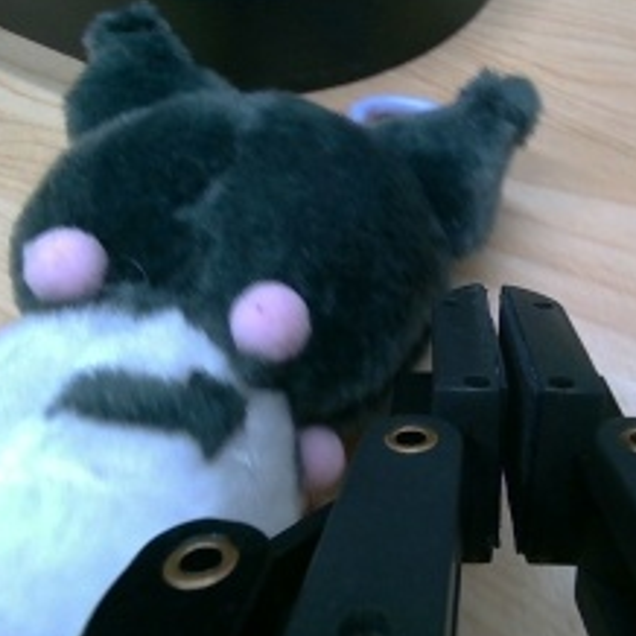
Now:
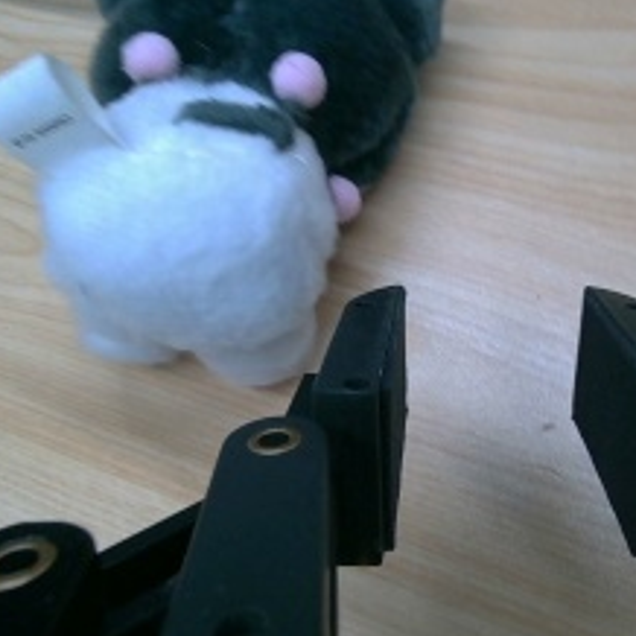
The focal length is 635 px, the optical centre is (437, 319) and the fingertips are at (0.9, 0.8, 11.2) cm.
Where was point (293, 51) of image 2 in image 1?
[268, 281]
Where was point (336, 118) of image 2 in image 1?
[323, 363]
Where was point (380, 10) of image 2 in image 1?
[416, 194]
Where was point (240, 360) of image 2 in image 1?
out of view
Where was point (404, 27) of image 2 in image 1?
[446, 214]
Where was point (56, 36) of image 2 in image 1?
[45, 120]
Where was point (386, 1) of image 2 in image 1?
[427, 177]
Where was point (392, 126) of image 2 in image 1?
[406, 357]
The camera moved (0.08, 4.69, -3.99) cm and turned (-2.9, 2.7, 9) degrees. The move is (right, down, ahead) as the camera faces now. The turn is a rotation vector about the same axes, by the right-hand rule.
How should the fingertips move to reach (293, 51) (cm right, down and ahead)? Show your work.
Same point in image 1: (268, 281)
Lens distortion: small
Without the rotation = (268, 281) rotated by (2.9, -2.7, -9) degrees = (229, 278)
Disparity in y = 278 - 51 = 227 px
Pixels from centre = 278 - 319 = -41 px
Depth = (focal length × move down - pixels from centre × move ahead) / disparity = (635 × 4.69 - (-41) × (-3.99)) / 227 = (2978.15 - 163.59) / 227 = 2814.56 / 227 = 12.4 cm
Right of the camera = (x - centre x) × depth / focal length = (293 - 437) × 12.4 / 635 = -2.8 cm
Down from the camera = (y - centre y) × depth / focal length = (51 - 319) × 12.4 / 635 = -5.2 cm
Offset = (right, down, depth) - fingertips = (-2.8, -5.2, 12.4) - (0.9, 0.8, 11.2) = (-3.7, -6.0, 1.2) cm
Is that point where the fingertips would close? no
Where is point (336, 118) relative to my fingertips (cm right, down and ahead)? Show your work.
Same point in image 1: (323, 363)
Lens distortion: small
Without the rotation = (323, 363) rotated by (2.9, -2.7, -9) degrees = (298, 351)
Disparity in y = 351 - 118 = 233 px
Pixels from centre = 351 - 319 = 32 px
Depth = (focal length × move down - pixels from centre × move ahead) / disparity = (635 × 4.69 - 32 × (-3.99)) / 233 = (2978.15 - (-127.68)) / 233 = 3105.83 / 233 = 13.3 cm
Right of the camera = (x - centre x) × depth / focal length = (336 - 437) × 13.3 / 635 = -2.1 cm
Down from the camera = (y - centre y) × depth / focal length = (118 - 319) × 13.3 / 635 = -4.2 cm
Offset = (right, down, depth) - fingertips = (-2.1, -4.2, 13.3) - (0.9, 0.8, 11.2) = (-3.0, -5.0, 2.1) cm
Is that point where the fingertips would close? no
